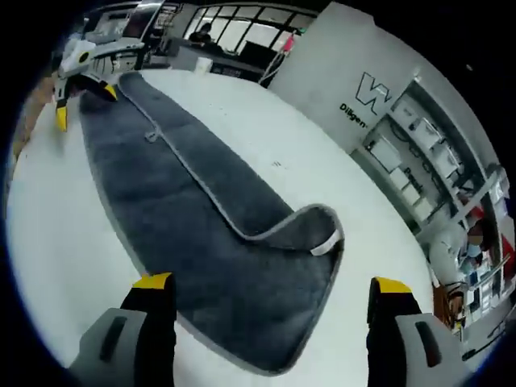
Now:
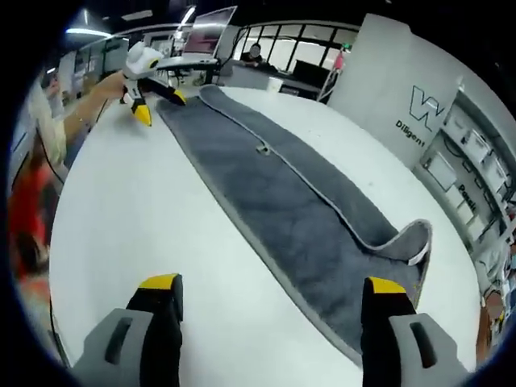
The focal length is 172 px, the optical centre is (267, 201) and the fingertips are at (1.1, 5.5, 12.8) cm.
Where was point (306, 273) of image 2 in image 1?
[163, 266]
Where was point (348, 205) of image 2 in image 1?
[227, 189]
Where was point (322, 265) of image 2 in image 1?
[183, 258]
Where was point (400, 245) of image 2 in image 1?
[292, 234]
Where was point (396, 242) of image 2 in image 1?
[283, 231]
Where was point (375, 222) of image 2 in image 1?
[262, 208]
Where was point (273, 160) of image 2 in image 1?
[158, 145]
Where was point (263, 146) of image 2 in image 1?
[153, 132]
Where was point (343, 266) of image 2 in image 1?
[209, 259]
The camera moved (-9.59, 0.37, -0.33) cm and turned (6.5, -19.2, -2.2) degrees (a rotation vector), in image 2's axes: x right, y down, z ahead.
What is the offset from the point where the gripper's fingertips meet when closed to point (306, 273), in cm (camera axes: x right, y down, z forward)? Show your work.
In image 1: (163, 266)
Lens distortion: too large to triangulate
Depth ≈ 15.9 cm
Right of the camera ≈ 4.0 cm
Down from the camera ≈ 7.3 cm
From the fingertips = (right, down, depth) − fingertips = (4.0, 7.3, 15.9) − (1.1, 5.5, 12.8) = (2.9, 1.8, 3.1) cm
Between the fingers? no
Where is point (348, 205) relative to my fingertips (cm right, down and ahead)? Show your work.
In image 1: (227, 189)
Lens distortion: too large to triangulate
Depth ≈ 25.1 cm
Right of the camera ≈ 13.0 cm
Down from the camera ≈ 0.8 cm
From the fingertips = (right, down, depth) − fingertips = (13.0, 0.8, 25.1) − (1.1, 5.5, 12.8) = (11.9, -4.7, 12.3) cm
Between the fingers? no
